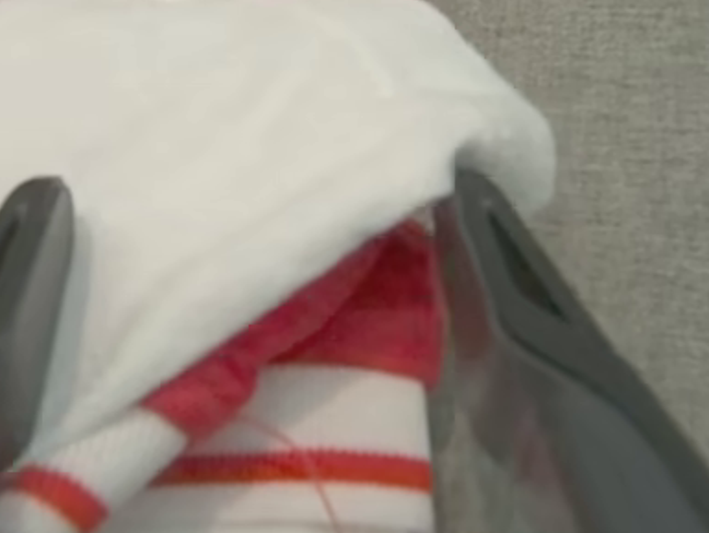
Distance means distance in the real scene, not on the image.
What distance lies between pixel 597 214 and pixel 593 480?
7.2 centimetres

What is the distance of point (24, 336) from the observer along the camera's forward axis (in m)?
0.09

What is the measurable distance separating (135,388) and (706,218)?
88 millimetres

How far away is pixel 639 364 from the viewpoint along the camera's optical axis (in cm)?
12.8

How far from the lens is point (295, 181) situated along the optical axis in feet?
0.35

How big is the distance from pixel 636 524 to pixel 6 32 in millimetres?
102

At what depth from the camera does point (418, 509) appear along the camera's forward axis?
0.11m

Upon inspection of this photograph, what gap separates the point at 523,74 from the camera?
0.533 feet

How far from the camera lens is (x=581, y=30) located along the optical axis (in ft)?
0.55

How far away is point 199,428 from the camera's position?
0.10m

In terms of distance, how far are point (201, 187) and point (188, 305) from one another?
0.02 metres

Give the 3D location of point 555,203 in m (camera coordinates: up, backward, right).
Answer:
(0.010, -0.145, 0.030)

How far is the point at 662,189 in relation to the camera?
144 mm

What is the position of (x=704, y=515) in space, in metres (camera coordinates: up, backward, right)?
(-0.018, -0.074, 0.025)

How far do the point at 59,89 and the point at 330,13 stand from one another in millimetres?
39

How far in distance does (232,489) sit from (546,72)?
9.1 cm

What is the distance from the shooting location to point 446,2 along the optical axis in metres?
0.18

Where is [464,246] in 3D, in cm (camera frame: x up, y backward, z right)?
(0.2, -9.7, 1.1)
